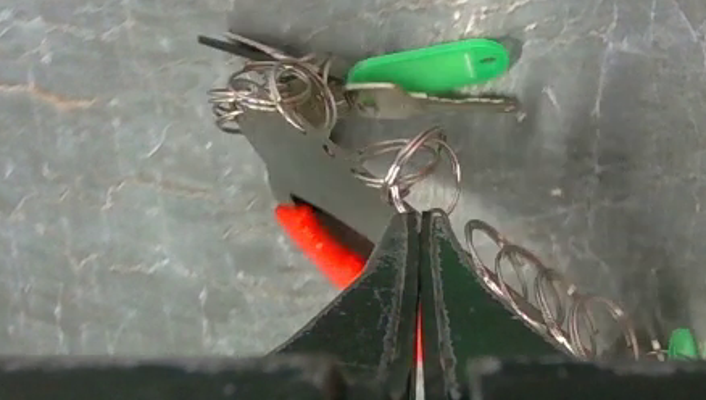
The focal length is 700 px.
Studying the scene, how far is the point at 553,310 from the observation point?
22.1cm

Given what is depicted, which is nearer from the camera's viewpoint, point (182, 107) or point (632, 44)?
point (632, 44)

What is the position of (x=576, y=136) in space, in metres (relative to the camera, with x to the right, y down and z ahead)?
(0.068, -0.019, 0.205)

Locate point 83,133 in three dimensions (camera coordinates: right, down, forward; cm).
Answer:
(-10.6, -2.7, 28.7)

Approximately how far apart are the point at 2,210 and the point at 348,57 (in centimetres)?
17.9

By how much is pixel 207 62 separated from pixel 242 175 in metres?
0.043

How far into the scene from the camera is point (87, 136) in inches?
11.26

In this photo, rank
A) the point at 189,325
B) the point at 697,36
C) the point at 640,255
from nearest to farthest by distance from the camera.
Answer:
the point at 697,36, the point at 640,255, the point at 189,325

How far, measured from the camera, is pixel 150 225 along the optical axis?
0.284 metres

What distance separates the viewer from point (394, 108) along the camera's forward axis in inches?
8.93

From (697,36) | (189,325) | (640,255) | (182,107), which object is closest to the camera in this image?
(697,36)

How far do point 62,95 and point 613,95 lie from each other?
8.35 inches

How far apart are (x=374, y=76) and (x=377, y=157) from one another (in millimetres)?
27

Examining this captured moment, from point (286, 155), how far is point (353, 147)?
0.023 metres

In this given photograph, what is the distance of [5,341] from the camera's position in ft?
1.100

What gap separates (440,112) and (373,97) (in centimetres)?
2.3

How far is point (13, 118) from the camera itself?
0.987 ft

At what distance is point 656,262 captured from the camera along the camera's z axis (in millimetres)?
204

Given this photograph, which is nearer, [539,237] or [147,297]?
[539,237]

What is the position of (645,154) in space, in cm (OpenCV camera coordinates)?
(8.7, -1.4, 19.8)

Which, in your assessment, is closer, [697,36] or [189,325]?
[697,36]

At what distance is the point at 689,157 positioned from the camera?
0.193 metres

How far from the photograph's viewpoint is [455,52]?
0.680ft
